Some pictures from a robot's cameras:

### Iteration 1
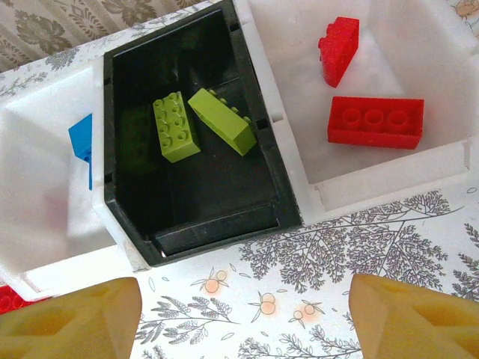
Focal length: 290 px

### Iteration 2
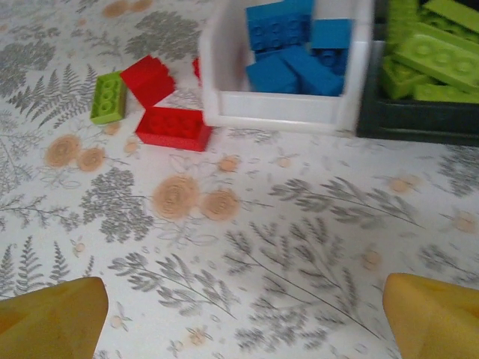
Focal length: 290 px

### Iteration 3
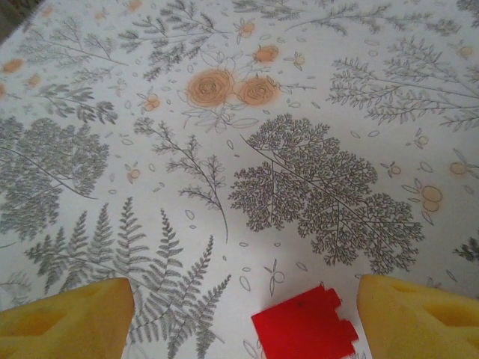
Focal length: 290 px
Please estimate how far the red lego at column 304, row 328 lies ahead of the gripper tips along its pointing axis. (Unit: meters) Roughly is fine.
0.02 m.
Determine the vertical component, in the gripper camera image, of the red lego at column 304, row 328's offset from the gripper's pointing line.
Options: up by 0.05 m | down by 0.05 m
down by 0.05 m
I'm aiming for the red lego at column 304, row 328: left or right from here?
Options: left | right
right
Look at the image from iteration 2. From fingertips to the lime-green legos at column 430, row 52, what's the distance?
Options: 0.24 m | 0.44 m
0.24 m
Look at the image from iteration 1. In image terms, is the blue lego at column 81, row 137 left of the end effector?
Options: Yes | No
Yes
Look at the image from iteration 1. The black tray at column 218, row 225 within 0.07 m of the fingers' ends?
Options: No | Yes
No
